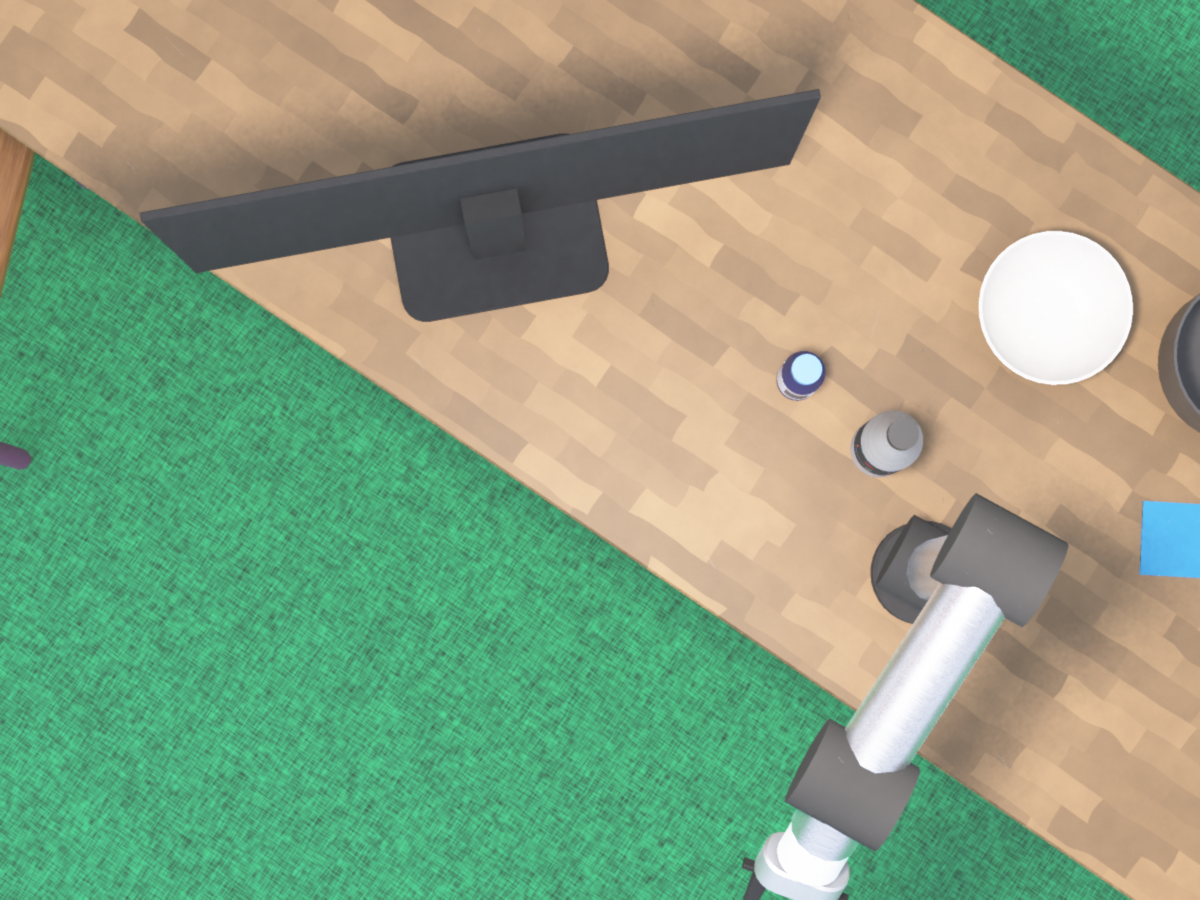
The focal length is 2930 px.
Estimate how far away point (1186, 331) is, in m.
3.067
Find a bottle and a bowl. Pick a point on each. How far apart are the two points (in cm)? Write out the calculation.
Bottle: at (886, 444), depth ≈ 286.5 cm
Bowl: at (1055, 307), depth ≈ 306.7 cm
Difference in the image plane ≈ 24.4 cm
Depth difference = 306.7 − 286.5 = 20.2 cm
Straight-line distance = √(difference in the image plane² + depth difference²) = √(24.4² + 20.2²) = 31.7 cm
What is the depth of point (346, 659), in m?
3.819
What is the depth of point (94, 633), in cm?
381.8
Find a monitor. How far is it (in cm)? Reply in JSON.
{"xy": [490, 206], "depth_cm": 279.1}
